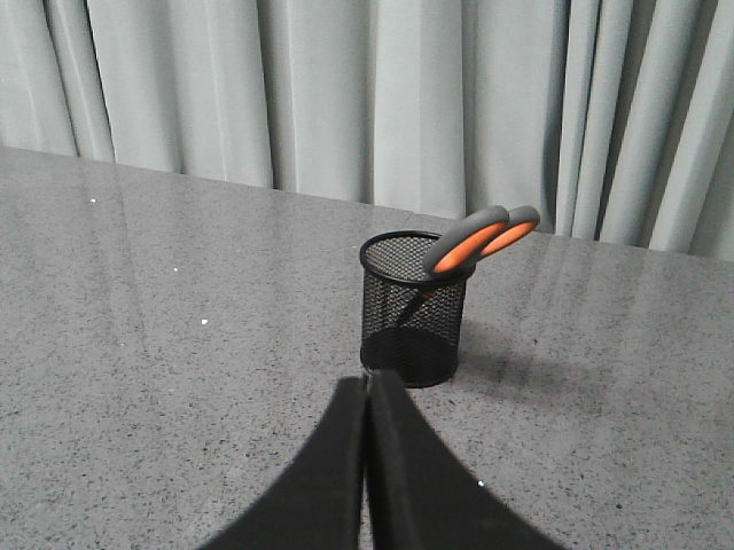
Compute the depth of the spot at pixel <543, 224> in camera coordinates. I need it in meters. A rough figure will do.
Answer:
0.77 meters
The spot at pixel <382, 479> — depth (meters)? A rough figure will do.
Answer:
0.08 meters
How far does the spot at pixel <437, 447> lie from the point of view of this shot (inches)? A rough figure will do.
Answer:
3 inches
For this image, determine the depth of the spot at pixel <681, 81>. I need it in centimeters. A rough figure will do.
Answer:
66 centimeters
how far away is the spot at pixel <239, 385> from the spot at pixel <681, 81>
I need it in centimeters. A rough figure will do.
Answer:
60 centimeters
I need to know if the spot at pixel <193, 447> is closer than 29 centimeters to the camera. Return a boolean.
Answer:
false
